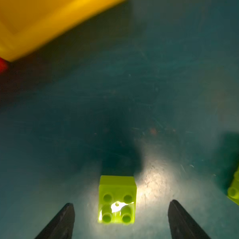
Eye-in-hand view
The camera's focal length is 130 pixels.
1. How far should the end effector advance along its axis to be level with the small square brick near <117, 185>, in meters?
~0.011 meters
